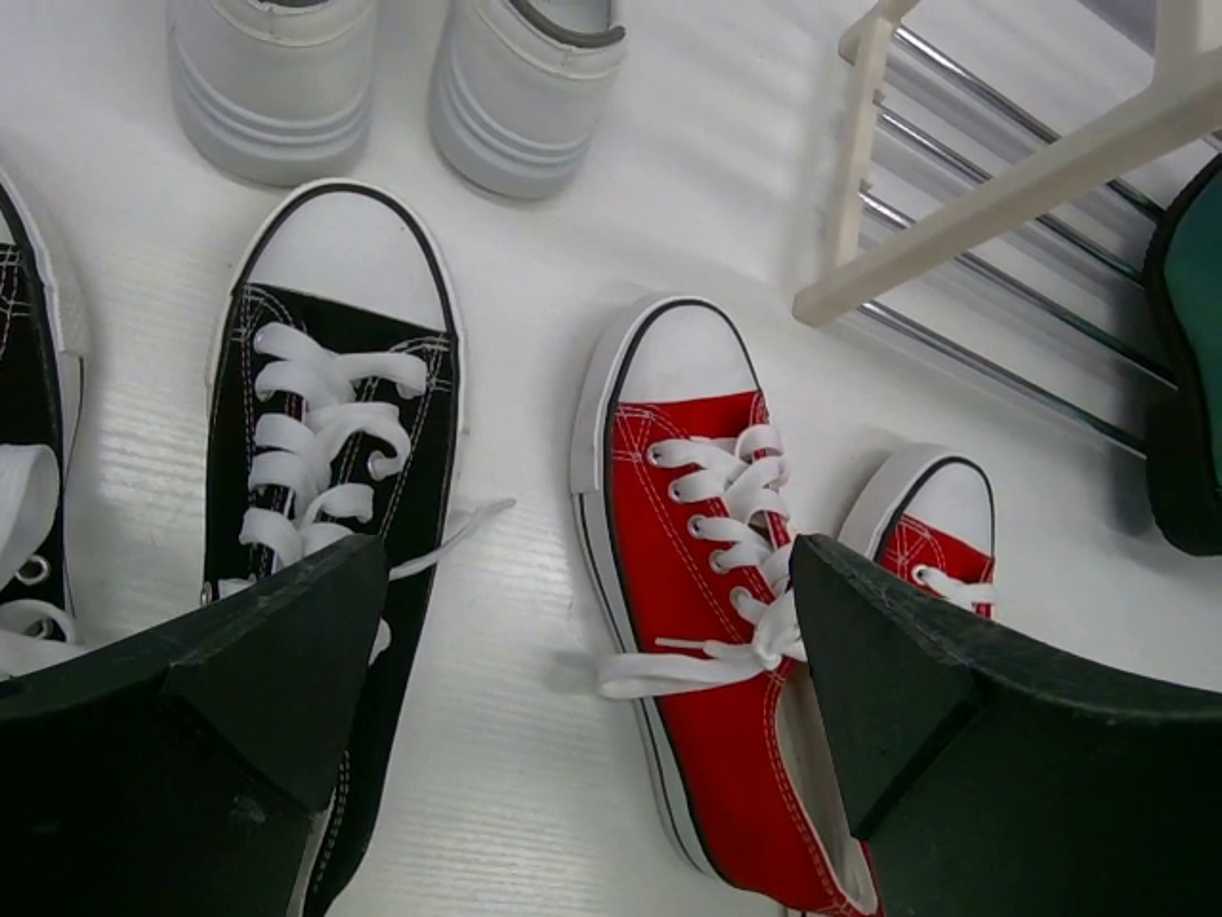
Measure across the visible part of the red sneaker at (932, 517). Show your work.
Real size ≈ 6.6 cm
Edges: (868, 485), (993, 547)
Size in the image = √((993 - 868)² + (547 - 485)²) = 140 px
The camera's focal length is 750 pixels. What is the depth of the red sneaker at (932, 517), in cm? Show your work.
Depth = focal length × real size / size in the image = 750 × 6.6 / 140 = 35.4 cm
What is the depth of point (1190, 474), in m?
0.412
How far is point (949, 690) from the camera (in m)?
0.081
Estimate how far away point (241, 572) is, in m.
0.208
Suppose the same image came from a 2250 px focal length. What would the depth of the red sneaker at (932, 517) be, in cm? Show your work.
Depth = focal length × real size / size in the image = 2250 × 6.6 / 140 = 106.1 cm
